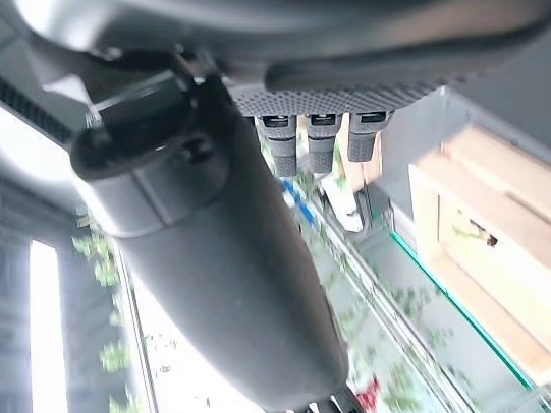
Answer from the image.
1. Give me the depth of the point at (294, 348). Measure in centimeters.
7.7 centimeters
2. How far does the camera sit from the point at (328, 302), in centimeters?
9.1 centimeters
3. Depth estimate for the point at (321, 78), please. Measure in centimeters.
5.2 centimeters
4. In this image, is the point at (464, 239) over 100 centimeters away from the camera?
No
